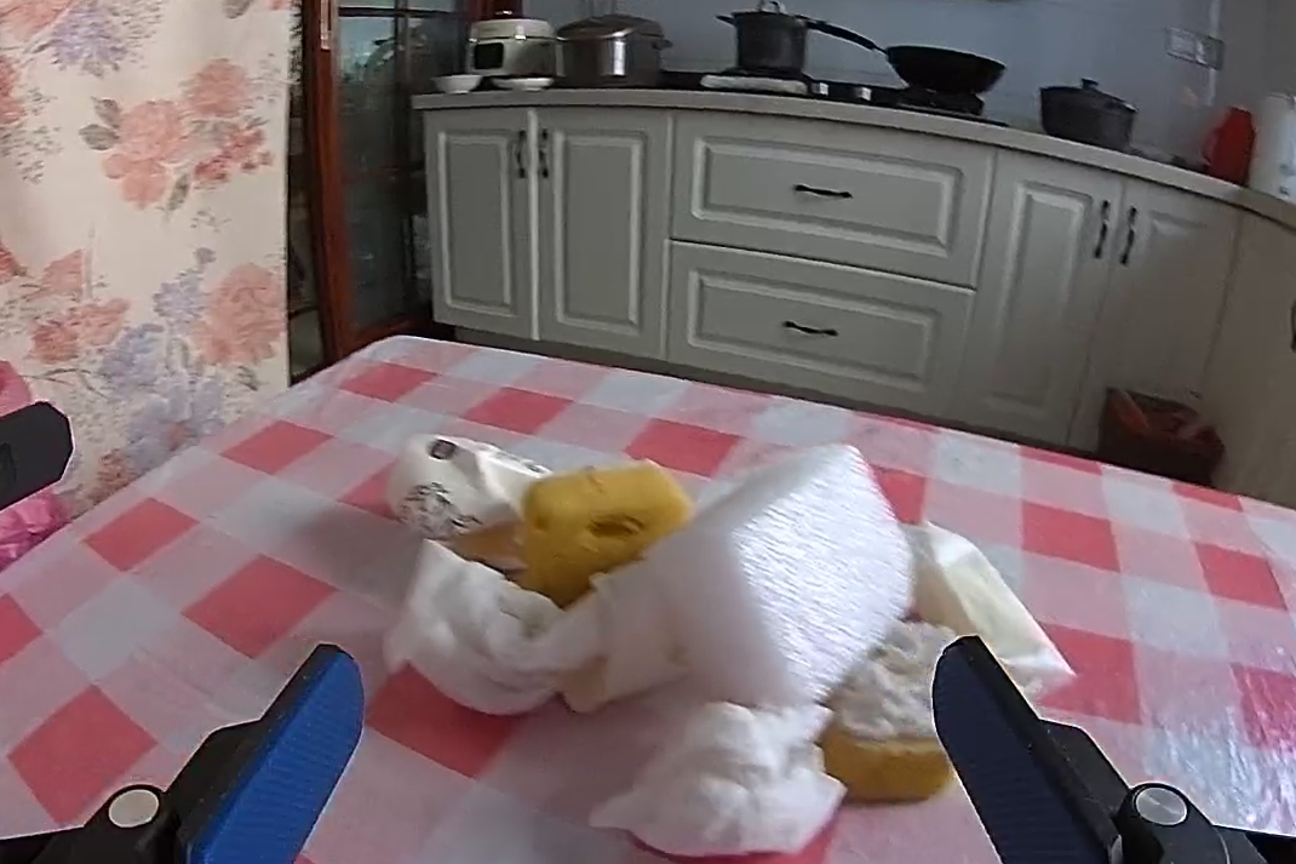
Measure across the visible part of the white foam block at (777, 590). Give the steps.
True size ≈ 8.1 cm
Opposite edges: (680, 642), (900, 527)
Size in pixels = √((900 - 680)² + (642 - 527)²) = 248 px
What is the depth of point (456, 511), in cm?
30.1
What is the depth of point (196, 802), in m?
0.066
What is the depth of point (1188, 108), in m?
1.505
